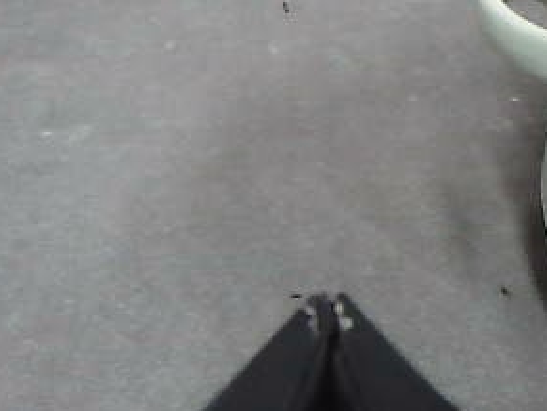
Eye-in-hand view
Please tell me the depth of the bare dark table near 46,167 as seen from the camera.
Answer: roughly 15.2 inches
I'm wondering how far the surface at 314,283 is from the surface at 528,226.
Answer: roughly 3.4 inches
From the surface at 337,316, how far is the surface at 213,375?
Answer: roughly 6.5 inches
